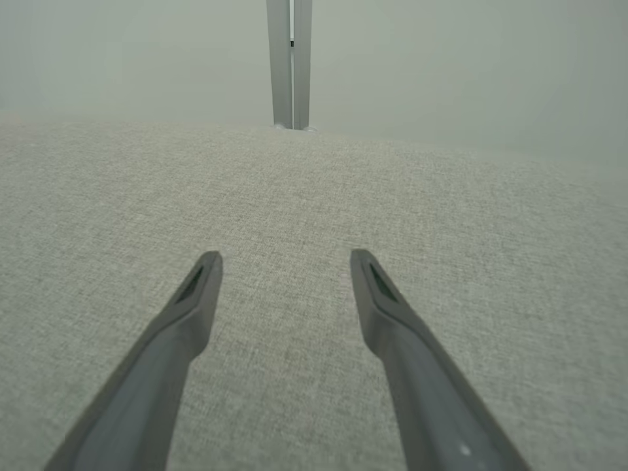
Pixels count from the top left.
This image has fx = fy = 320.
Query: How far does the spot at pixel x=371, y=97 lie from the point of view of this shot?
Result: About 59.5 centimetres.
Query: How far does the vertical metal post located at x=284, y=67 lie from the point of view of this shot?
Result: About 59.0 centimetres.
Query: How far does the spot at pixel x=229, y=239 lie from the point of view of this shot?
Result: About 16.7 centimetres.
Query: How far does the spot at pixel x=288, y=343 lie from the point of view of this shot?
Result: About 12.3 centimetres.
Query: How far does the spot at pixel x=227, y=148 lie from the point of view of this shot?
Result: About 26.2 centimetres.
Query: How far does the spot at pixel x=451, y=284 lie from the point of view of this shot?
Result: About 15.2 centimetres.
